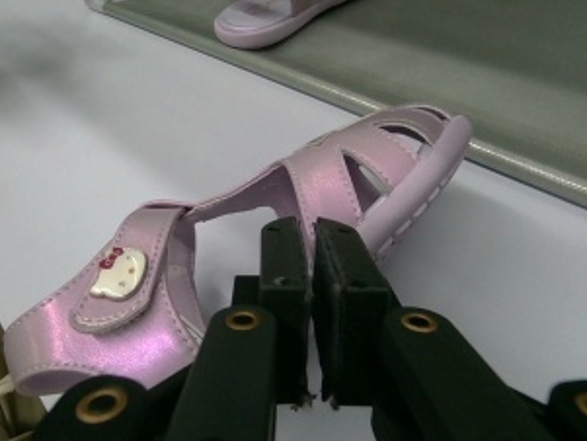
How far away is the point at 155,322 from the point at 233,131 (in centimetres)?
17.5

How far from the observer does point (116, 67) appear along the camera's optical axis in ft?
1.063

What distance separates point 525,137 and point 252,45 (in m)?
0.177

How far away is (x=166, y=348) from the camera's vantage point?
9.1cm

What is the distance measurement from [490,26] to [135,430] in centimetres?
30.1

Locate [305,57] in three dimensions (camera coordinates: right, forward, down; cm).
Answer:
(0.7, 28.4, -10.9)

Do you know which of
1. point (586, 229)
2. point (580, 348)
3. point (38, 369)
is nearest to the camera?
point (38, 369)

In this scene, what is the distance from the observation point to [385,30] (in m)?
0.289

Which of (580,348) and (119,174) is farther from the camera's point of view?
(119,174)

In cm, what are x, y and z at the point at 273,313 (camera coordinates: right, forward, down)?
(-0.3, 7.2, 1.6)

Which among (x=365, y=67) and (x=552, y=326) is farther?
(x=365, y=67)

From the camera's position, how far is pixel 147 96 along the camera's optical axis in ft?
0.952

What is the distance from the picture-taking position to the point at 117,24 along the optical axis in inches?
14.61

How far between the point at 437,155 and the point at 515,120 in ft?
0.439

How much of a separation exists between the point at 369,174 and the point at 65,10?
44.2cm

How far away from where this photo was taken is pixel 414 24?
0.288 meters

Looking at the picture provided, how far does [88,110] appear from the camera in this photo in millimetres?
292

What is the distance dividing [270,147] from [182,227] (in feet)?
0.355

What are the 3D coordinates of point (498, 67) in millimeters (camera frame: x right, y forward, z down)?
(115, 247, -87)

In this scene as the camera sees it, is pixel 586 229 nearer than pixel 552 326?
No

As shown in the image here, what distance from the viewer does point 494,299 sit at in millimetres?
166

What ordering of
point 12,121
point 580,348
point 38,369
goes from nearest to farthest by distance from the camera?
point 38,369 → point 580,348 → point 12,121

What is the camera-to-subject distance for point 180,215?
141 mm
